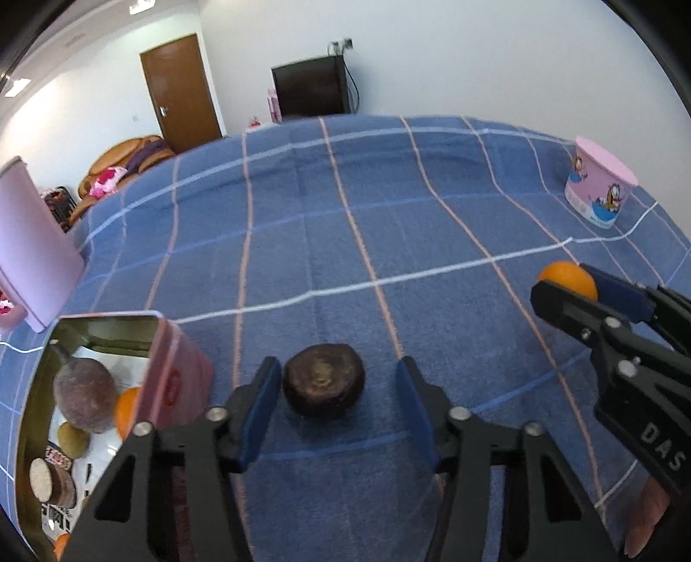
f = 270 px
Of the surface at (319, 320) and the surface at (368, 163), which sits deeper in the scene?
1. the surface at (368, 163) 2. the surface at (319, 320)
1
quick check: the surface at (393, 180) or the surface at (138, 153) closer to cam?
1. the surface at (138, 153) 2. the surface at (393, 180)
2
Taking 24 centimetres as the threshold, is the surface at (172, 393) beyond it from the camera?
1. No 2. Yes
1
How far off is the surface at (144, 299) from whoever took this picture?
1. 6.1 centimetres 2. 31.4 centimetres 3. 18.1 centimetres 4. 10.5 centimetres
3
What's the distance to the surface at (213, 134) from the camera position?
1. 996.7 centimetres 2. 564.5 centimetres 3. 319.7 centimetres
3
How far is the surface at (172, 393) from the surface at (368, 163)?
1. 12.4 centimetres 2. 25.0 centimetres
2
